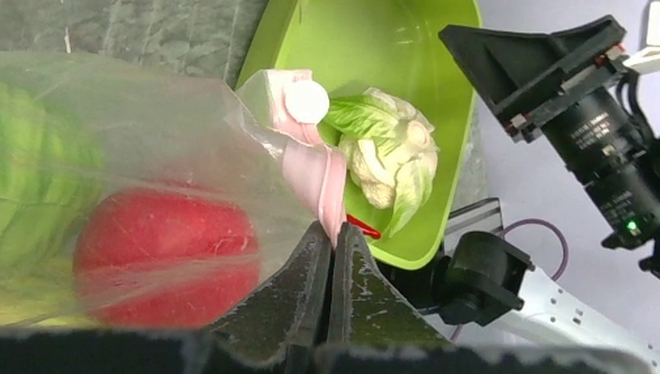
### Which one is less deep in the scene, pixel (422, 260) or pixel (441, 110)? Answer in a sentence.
Pixel (422, 260) and pixel (441, 110) differ in depth, and the closer of them is pixel (422, 260).

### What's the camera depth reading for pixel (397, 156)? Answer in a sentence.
From where the picture was taken, pixel (397, 156) is about 535 mm away.

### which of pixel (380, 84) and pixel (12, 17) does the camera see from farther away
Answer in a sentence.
Of pixel (380, 84) and pixel (12, 17), the more remote from the camera is pixel (380, 84).

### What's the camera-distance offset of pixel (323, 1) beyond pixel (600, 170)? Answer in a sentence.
The front-to-back separation from pixel (600, 170) back to pixel (323, 1) is 177 mm.

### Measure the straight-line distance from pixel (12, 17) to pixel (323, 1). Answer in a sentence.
The vector from pixel (12, 17) to pixel (323, 1) has a length of 294 mm.

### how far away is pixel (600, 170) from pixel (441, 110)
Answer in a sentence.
The distance from pixel (441, 110) to pixel (600, 170) is 294 mm.

